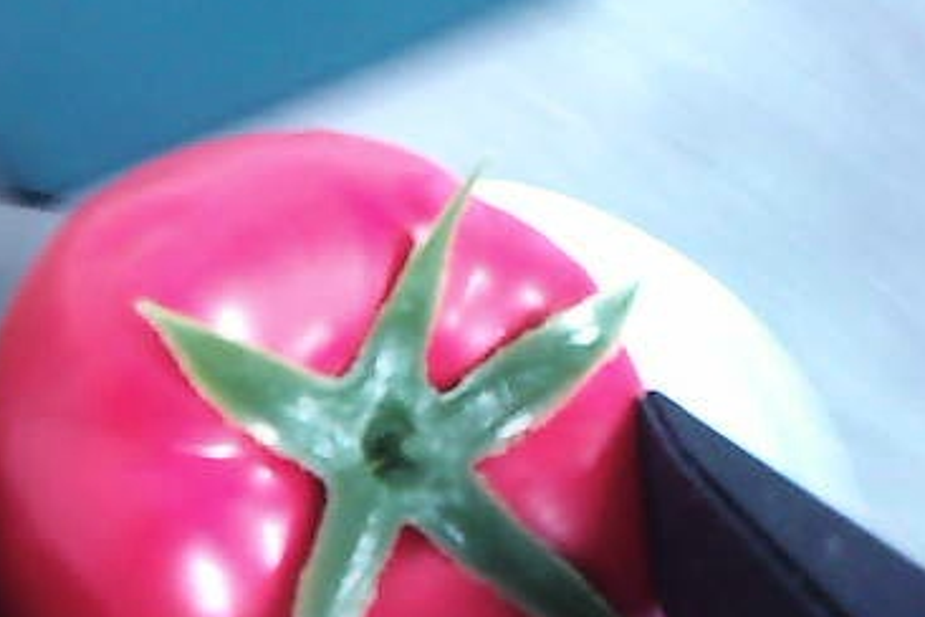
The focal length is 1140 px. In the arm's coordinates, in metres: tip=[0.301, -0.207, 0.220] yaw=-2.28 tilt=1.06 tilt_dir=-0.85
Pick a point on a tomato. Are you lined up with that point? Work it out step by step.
Tomato: pixel (155, 532)
Going straight down, the gripper lands at: (331, 431)
Error right in the image ~ -0.020 m
Error up in the image ~ -0.020 m
Image right, in the arm's axes = (cos(yaw), sin(yaw)) = (cos(-2.28), sin(-2.28)) = (-0.651, -0.759)
Image up, in the arm's axes = (-sin(yaw), cos(yaw)) = (0.759, -0.651)
Move = error right * image right + error up * image up = -0.020 * (-0.651, -0.759) + (-0.020) * (0.759, -0.651) = (-0.002, 0.028) m
New position = tip + move = (0.301, -0.207) + (-0.002, 0.028) = (0.299, -0.179) m
Length of the move = sqrt((-0.002)**2 + 0.028**2) = 0.028 m
Lined up (within 0.02 m)? 0.028 >= 0.02, so no
